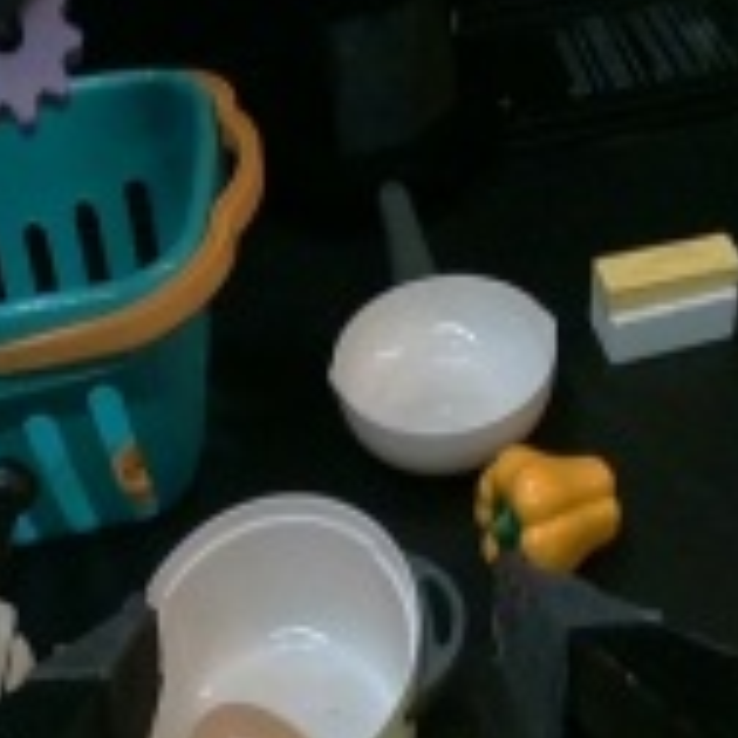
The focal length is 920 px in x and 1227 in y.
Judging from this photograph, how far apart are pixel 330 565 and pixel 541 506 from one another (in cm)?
9.4

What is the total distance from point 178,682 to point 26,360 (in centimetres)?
12.1

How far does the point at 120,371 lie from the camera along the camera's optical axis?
0.410 m

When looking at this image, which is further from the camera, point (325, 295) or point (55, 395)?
point (325, 295)

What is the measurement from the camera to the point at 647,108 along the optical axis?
2.208ft

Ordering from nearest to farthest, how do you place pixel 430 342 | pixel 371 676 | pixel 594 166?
pixel 371 676
pixel 430 342
pixel 594 166

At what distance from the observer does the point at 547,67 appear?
0.736 meters

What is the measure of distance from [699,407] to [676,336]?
4.0cm

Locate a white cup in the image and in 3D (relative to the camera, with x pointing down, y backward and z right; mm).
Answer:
(284, 664), at (100, -405, -38)

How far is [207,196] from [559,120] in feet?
1.094

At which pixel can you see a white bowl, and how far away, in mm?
(448, 371), 520 mm

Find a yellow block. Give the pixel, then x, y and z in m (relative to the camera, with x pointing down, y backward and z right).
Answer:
(658, 289), at (-0.031, -0.511, 0.156)

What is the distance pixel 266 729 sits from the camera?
1.141 feet

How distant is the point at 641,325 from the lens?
0.513 metres

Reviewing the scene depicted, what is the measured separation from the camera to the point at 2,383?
387mm

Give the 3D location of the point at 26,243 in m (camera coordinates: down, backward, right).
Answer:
(-0.057, -0.551, -0.208)

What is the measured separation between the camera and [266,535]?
401 mm

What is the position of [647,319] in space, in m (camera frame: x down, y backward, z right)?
(-0.019, -0.512, 0.150)

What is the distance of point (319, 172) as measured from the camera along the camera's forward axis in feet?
2.089

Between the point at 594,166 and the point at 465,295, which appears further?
the point at 594,166

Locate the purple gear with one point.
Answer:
[14,79]
